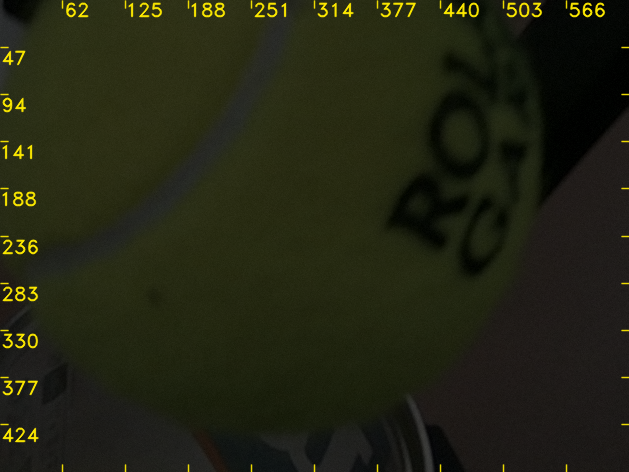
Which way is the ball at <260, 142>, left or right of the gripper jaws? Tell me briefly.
Right, that's it.
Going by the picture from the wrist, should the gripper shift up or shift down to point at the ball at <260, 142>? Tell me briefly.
Up, as the camera sees it.
